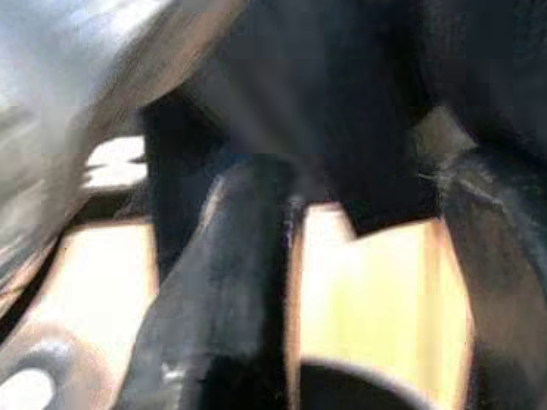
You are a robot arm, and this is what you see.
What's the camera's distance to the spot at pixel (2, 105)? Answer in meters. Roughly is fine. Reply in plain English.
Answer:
From the lens, the spot at pixel (2, 105) is about 0.11 meters away.
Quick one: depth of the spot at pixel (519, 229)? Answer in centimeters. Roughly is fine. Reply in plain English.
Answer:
The spot at pixel (519, 229) appears at a camera distance of 6 centimeters.
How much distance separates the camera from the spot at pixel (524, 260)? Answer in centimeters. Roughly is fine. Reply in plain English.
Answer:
Relative to the camera, the spot at pixel (524, 260) sits at a depth of 6 centimeters.
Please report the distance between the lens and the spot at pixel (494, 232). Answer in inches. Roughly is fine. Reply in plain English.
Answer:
The z-distance from the camera to the spot at pixel (494, 232) is 3 inches.
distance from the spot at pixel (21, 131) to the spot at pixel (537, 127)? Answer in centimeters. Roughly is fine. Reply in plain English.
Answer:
The direct distance between the spot at pixel (21, 131) and the spot at pixel (537, 127) works out to 9 centimeters.
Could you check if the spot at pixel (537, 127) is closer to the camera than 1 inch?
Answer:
no
